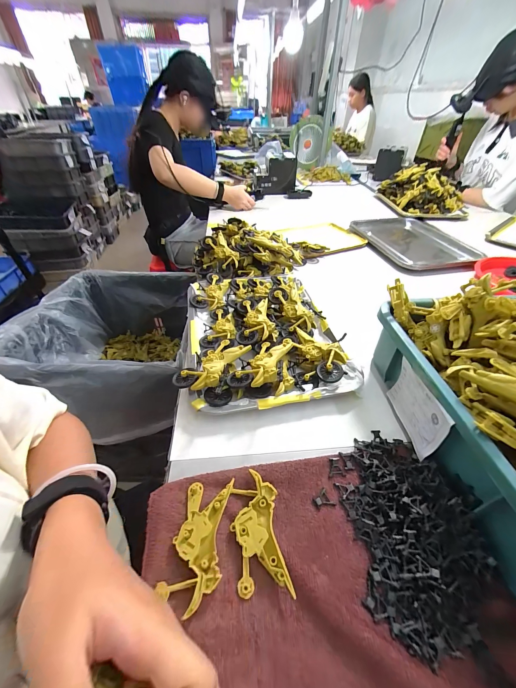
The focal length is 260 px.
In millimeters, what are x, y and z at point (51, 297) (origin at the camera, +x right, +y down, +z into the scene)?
(-596, -134, 752)

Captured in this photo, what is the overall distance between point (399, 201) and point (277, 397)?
1087mm

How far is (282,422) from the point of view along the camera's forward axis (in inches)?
14.27

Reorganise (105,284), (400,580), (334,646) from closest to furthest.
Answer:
(334,646) < (400,580) < (105,284)

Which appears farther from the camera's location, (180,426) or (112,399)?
(112,399)

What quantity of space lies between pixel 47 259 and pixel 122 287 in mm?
1642

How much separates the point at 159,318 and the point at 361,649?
0.985 m

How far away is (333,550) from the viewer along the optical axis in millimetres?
256

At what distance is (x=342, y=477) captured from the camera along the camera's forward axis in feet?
0.997

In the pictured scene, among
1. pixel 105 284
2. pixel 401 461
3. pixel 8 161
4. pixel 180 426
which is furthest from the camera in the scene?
pixel 8 161

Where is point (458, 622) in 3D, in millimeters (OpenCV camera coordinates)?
(165, 230, 215)

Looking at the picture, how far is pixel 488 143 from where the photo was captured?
1093mm

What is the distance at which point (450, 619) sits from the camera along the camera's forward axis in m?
0.216

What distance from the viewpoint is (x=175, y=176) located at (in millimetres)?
940

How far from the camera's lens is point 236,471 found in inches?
11.92

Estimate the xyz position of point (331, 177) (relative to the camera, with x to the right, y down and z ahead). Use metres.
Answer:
(0.385, -0.870, 1.365)

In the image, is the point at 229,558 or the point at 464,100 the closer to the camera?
the point at 229,558

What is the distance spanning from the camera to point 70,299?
78.5cm

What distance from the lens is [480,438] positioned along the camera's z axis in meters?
0.239

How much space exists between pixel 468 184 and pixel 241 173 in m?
1.105

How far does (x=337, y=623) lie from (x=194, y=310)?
46.4 cm

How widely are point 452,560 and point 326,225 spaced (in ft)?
2.952

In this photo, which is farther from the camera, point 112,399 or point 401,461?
point 112,399
